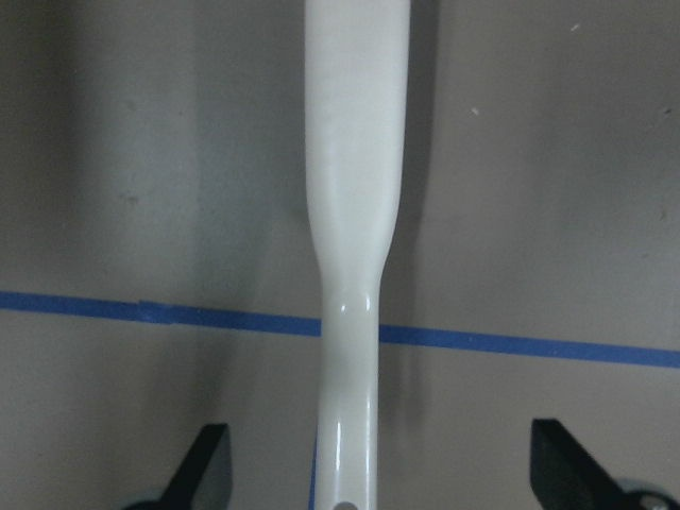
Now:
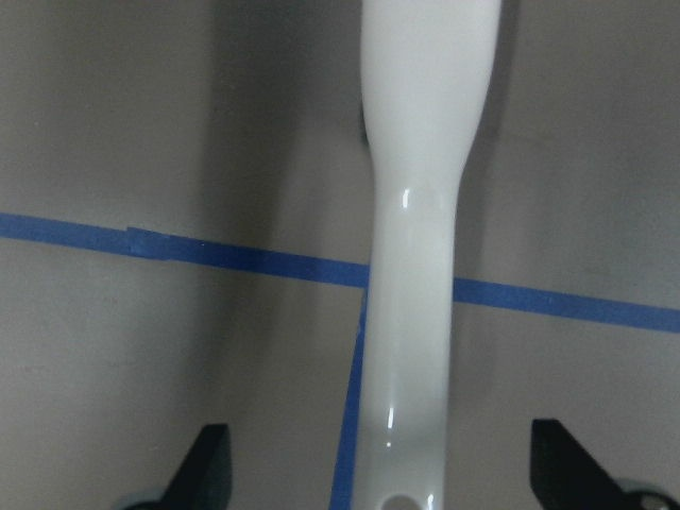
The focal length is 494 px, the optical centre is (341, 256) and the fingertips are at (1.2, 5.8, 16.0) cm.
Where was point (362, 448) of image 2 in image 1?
[320, 466]
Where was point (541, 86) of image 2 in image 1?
[452, 180]
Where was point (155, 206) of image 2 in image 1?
[159, 284]
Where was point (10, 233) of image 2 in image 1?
[46, 309]
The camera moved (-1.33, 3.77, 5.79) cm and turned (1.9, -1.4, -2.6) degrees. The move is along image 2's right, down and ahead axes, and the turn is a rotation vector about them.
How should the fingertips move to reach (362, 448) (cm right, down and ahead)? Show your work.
Same point in image 1: (320, 466)
Lens distortion: small
Without the rotation = (320, 466) rotated by (-1.9, 1.4, 2.6) degrees = (322, 484)
Shift in x = 322 − 362 = -40 px
Pixels from centre = 322 − 341 = -19 px
Depth = (focal length × move right − pixels from centre × move ahead) ÷ shift = (494 × (-1.33) − (-19) × 5.79) ÷ (-40) = (-657.02 − (-110.01)) ÷ (-40) = -547.01 ÷ (-40) = 13.7 cm
Right of the camera = (x − centre x) × depth ÷ focal length = (362 − 341) × 13.7 ÷ 494 = 0.6 cm
Down from the camera = (y − centre y) × depth ÷ focal length = (448 − 256) × 13.7 ÷ 494 = 5.3 cm
From the fingertips = (right, down, depth) − fingertips = (0.6, 5.3, 13.7) − (1.2, 5.8, 16.0) = (-0.6, -0.5, -2.3) cm
Between the fingers? yes
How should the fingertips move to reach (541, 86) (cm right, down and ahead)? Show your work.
Same point in image 1: (452, 180)
Lens distortion: small
Without the rotation = (452, 180) rotated by (-1.9, 1.4, 2.6) degrees = (467, 202)
Shift in y = 202 − 86 = 116 px
Pixels from centre = 202 − 256 = -54 px
Depth = (focal length × move down − pixels from centre × move ahead) ÷ shift = (494 × 3.77 − (-54) × 5.79) ÷ 116 = (1862.38 − (-312.66)) ÷ 116 = 2175.04 ÷ 116 = 18.8 cm
Right of the camera = (x − centre x) × depth ÷ focal length = (541 − 341) × 18.8 ÷ 494 = 7.6 cm
Down from the camera = (y − centre y) × depth ÷ focal length = (86 − 256) × 18.8 ÷ 494 = -6.5 cm
From the fingertips = (right, down, depth) − fingertips = (7.6, -6.5, 18.8) − (1.2, 5.8, 16.0) = (6.4, -12.3, 2.8) cm
Between the fingers? no
